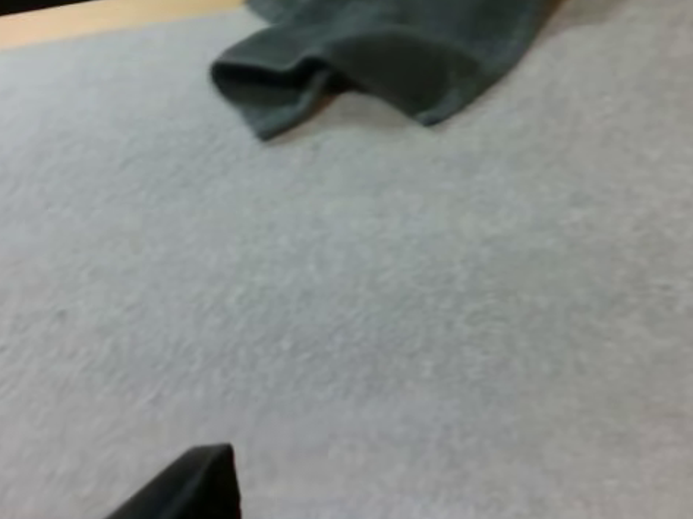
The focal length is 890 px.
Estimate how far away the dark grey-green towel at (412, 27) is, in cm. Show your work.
True span ~ 20.2 cm
Endpoints: (236, 44), (544, 16)
Apparent span = sqrt((544 - 236)**2 + (44 - 16)**2) = 309 px
Distance = focal length * true span / apparent span = 890 * 20.2 / 309 = 58.2 cm
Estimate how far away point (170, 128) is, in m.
0.580
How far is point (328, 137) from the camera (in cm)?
54.6
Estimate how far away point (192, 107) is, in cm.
59.1
